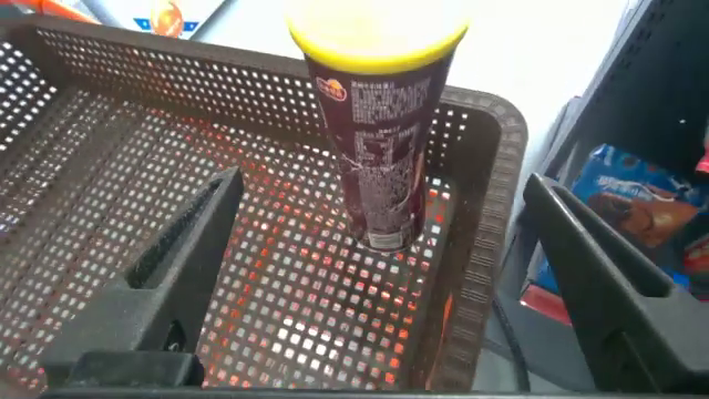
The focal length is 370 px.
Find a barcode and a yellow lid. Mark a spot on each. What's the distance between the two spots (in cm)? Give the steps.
Barcode: at (382, 242), depth ≈ 28.0 cm
Yellow lid: at (366, 37), depth ≈ 14.1 cm
Gap in the image plane ≈ 9.6 cm
Depth gap = 28.0 − 14.1 = 13.9 cm
Distance = √(gap in the image plane² + depth gap²) = √(9.6² + 13.9²) = 16.9 cm
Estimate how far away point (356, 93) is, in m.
0.153
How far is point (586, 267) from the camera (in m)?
0.096
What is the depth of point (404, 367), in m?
0.276
